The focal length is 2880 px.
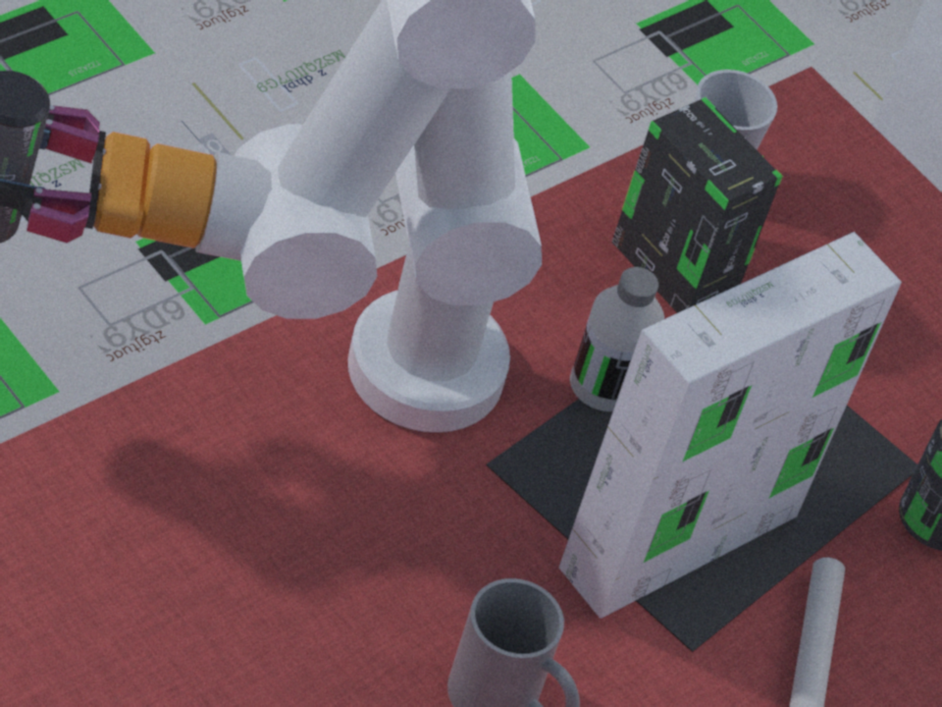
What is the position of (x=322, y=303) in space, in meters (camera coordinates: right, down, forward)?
(-0.107, -0.036, 2.071)

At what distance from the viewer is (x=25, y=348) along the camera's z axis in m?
3.158

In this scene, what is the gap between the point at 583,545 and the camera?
2.156m

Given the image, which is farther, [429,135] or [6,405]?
[6,405]

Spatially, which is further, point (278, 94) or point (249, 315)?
point (278, 94)

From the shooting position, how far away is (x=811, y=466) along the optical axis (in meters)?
2.213

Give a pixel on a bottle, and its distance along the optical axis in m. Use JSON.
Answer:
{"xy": [614, 337], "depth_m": 2.241}

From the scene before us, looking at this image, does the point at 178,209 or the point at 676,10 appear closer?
the point at 178,209

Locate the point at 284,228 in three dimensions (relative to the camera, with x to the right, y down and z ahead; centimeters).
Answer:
(-13.1, -8.8, 201.4)

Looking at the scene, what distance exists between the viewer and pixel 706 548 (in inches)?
86.78

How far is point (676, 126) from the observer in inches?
91.19

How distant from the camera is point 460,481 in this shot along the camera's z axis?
2.238m

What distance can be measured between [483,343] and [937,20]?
0.659m

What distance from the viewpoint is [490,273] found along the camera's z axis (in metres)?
2.134

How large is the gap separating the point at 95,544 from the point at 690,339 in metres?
0.482

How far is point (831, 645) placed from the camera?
217.7 centimetres

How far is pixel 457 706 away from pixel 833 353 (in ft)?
1.228

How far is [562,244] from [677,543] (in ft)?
1.168
